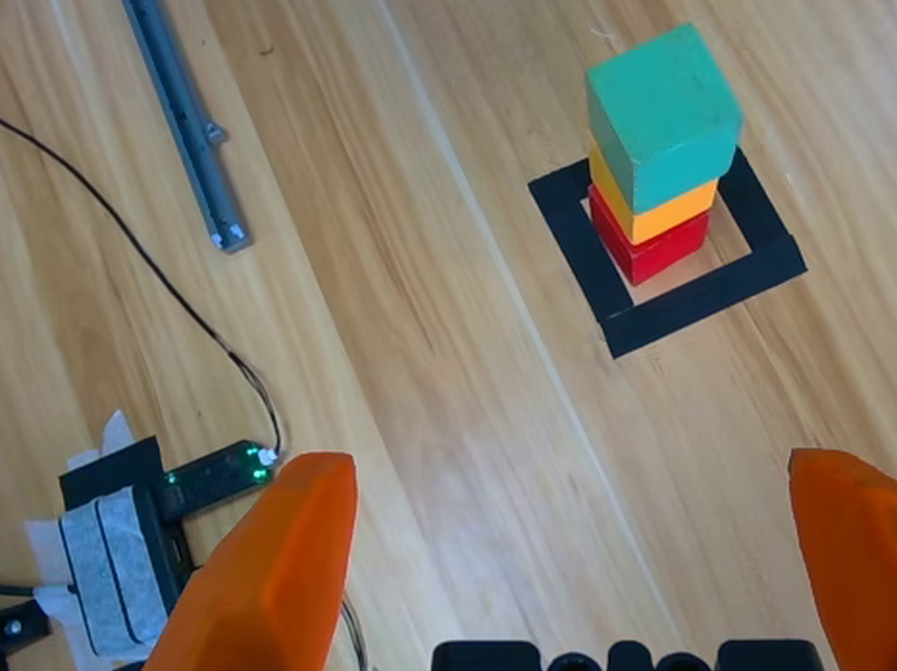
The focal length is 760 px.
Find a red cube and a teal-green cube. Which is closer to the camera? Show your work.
Red cube: pixel (645, 260), depth ≈ 34.4 cm
Teal-green cube: pixel (663, 106), depth ≈ 25.3 cm
Depths: 25.3 < 34.4
Closer: teal-green cube
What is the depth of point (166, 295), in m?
0.395
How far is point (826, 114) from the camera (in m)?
0.371
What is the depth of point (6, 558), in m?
0.382
